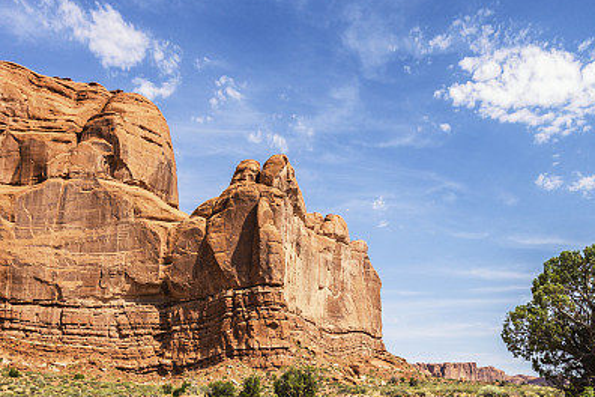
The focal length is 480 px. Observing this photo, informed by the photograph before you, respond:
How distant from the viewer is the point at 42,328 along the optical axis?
45770 mm

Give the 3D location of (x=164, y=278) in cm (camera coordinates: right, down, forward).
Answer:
(-1306, 842, 4873)

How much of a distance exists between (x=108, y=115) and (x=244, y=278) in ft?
84.7

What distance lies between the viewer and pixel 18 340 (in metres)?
44.5

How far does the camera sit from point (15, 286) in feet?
155

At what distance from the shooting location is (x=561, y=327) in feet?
38.3

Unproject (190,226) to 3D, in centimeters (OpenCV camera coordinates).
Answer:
(-1071, 328, 5039)

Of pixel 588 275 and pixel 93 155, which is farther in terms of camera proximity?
pixel 93 155

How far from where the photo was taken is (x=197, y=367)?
44.1 metres

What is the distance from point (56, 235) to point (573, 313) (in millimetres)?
48597

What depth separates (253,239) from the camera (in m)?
47.3

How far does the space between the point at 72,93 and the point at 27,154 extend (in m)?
12.4

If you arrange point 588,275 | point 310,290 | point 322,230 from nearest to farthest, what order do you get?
point 588,275, point 310,290, point 322,230

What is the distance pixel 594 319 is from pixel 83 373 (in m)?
43.1

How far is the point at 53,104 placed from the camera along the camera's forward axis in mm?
61523

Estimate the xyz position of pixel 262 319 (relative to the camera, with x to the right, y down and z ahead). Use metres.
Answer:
(-3.09, 11.37, 43.46)

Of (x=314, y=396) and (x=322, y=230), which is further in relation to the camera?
(x=322, y=230)

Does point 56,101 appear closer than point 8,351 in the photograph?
No

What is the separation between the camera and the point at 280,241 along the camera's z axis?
46.7 meters

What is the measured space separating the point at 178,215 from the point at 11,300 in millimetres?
17356

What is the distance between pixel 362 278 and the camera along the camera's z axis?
70.5 metres

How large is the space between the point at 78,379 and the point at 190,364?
9386 mm

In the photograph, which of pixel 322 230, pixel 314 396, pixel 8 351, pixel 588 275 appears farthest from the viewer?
pixel 322 230
